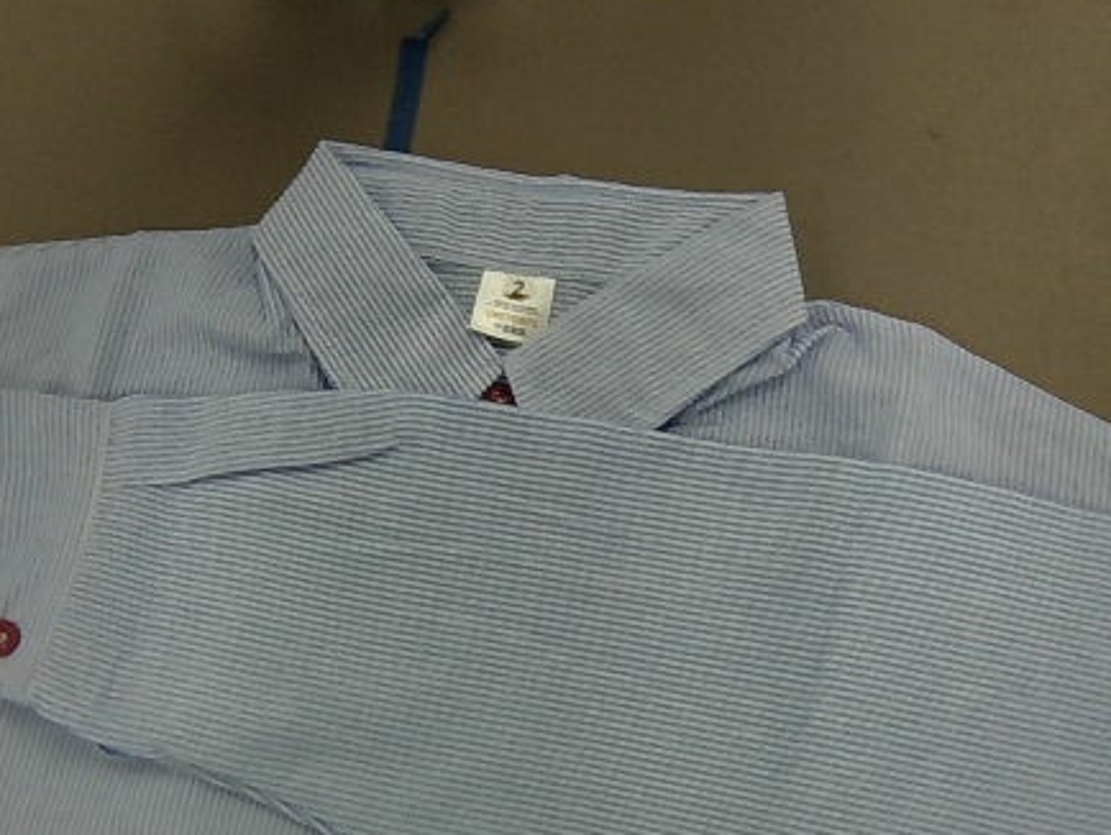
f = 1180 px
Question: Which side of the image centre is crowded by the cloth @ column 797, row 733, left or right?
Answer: right

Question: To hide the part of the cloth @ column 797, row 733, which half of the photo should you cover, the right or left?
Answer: right

